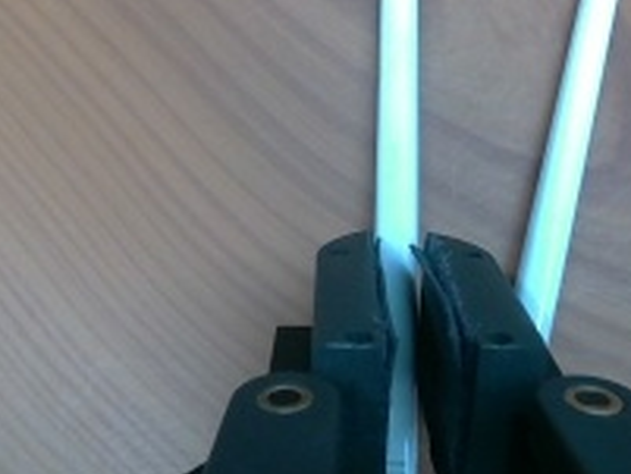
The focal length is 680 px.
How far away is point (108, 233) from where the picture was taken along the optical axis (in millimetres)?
115

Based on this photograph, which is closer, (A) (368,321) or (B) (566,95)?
(A) (368,321)

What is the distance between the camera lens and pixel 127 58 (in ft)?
0.398

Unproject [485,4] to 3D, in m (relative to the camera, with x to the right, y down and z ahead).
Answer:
(0.031, -0.042, 0.124)

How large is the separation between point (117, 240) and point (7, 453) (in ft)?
0.124

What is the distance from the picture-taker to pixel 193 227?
115mm

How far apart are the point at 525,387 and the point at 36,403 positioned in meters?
0.077

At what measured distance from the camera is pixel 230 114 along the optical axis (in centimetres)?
11.9

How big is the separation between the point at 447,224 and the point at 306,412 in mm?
57

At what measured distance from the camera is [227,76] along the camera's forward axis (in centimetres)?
12.1

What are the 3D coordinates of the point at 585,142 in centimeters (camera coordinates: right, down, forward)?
(4.7, -1.6, 11.7)

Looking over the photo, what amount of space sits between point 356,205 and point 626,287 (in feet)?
0.156

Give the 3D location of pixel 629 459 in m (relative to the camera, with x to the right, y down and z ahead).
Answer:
(0.028, 0.020, 0.059)

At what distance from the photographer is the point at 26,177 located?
0.117m

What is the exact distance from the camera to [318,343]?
0.074 m

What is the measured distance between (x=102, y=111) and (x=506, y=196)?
0.233ft

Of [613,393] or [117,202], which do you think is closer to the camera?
[613,393]

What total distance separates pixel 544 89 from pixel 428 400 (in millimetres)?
62

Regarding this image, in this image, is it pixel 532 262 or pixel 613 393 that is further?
pixel 532 262

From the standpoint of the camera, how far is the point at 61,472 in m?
0.107

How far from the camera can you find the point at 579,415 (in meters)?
0.065
